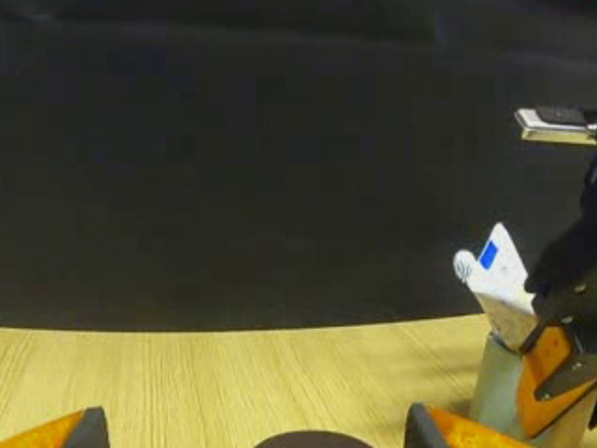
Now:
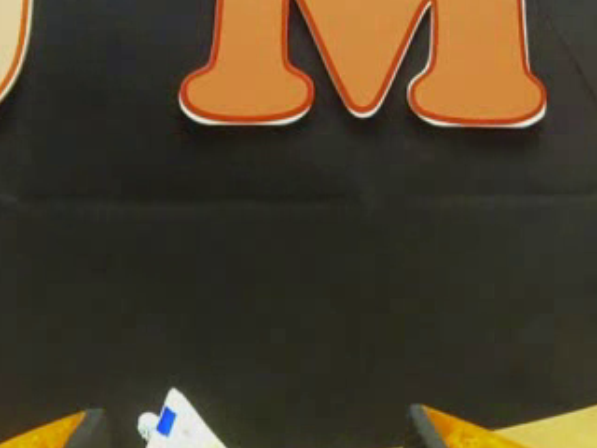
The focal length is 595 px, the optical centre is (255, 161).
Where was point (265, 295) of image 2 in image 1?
[324, 142]
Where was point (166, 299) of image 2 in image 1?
[218, 141]
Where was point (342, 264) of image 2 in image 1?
[406, 114]
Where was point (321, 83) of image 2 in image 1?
out of view
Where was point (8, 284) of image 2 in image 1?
[38, 121]
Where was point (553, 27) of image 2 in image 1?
out of view
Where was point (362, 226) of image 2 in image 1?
[431, 76]
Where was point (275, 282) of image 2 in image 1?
[336, 128]
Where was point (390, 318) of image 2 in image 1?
[446, 177]
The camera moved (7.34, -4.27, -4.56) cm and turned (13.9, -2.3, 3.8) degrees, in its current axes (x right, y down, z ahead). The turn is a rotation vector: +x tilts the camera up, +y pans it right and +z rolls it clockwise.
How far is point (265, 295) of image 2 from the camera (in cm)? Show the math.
Same point in image 1: (324, 142)
Lens distortion: too large to triangulate
Estimated depth: about 54.7 cm
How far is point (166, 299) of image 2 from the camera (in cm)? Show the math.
Same point in image 1: (218, 141)
Lens distortion: too large to triangulate
Estimated depth: about 53.5 cm
